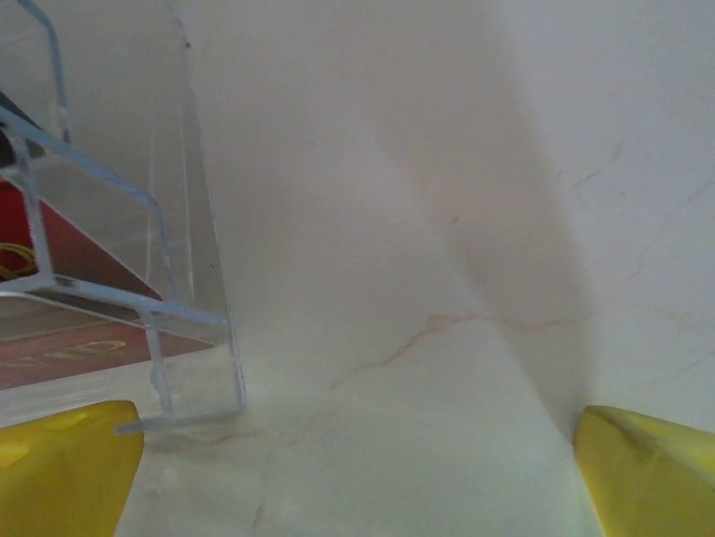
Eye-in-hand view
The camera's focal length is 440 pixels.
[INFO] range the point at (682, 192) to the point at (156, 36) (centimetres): 13
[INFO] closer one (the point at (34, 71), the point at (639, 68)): point at (639, 68)
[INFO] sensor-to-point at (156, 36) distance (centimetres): 12
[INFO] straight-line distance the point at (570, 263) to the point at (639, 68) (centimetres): 5
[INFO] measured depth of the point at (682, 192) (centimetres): 9
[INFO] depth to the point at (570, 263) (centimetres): 10
